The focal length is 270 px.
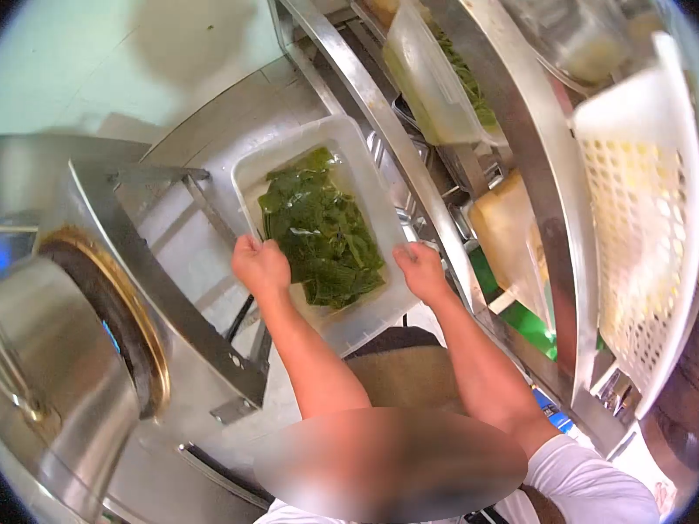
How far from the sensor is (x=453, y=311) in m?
0.38

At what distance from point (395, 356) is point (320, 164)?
417mm

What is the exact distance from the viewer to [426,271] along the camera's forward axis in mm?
414

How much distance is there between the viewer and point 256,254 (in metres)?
0.36

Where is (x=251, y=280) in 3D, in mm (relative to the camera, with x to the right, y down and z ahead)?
(-133, 26, 349)

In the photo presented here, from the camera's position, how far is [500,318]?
0.51m

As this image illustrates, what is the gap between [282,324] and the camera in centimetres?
33.5

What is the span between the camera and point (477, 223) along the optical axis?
0.45 meters

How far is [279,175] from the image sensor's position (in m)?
0.50

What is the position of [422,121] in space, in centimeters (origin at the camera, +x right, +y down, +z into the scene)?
(11.8, -22.5, 37.9)

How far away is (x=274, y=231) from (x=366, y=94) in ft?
1.04

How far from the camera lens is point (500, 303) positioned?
50.9 centimetres

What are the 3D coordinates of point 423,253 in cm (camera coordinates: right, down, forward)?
(11.9, -1.4, 42.4)

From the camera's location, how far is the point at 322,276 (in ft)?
1.87
